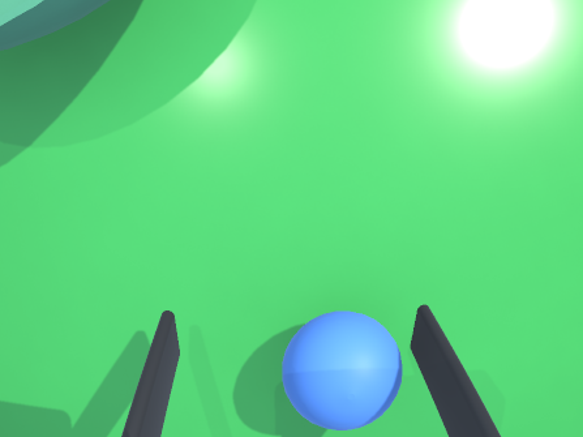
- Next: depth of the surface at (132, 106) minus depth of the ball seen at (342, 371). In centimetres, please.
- I'd say 3.3 centimetres.
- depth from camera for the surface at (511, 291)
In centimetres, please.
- The surface at (511, 291) sits about 15.7 centimetres away.
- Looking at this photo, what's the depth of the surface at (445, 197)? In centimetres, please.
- It's 15.4 centimetres away.
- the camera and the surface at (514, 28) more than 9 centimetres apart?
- yep
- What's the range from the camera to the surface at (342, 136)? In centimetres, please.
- I'd say 15.2 centimetres.
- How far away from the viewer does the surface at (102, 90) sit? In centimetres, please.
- The camera is 14.9 centimetres from the surface at (102, 90).
